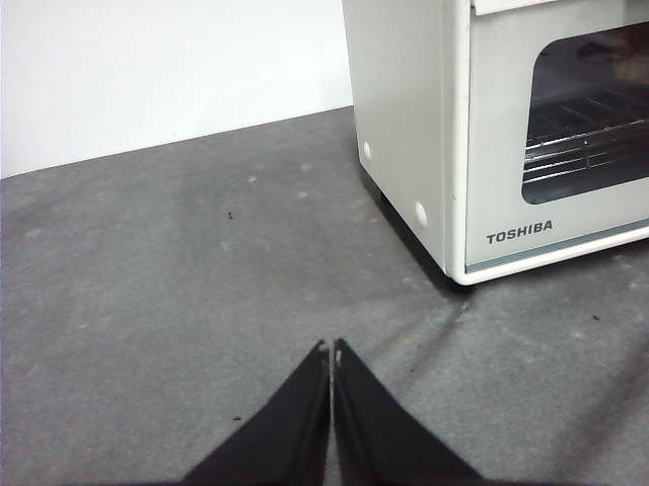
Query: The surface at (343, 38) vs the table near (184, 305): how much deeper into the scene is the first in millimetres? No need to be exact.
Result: My estimate is 319 mm.
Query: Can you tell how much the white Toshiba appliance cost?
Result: No, I can't tell its price from this photo.
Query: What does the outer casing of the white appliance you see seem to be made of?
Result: It seems to be made of painted metal.
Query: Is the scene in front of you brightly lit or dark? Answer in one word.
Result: Bright
